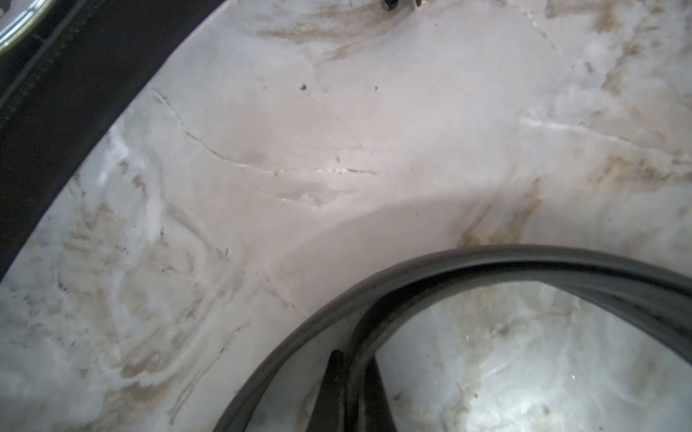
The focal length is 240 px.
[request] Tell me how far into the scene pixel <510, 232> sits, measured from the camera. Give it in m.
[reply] 0.093m
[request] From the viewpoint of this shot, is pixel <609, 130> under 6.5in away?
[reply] yes
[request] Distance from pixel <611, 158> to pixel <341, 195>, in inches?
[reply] 4.0in
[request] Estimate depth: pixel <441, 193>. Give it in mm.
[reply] 99mm
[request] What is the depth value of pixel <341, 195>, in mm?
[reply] 105mm
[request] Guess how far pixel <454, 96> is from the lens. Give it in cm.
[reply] 10.2cm
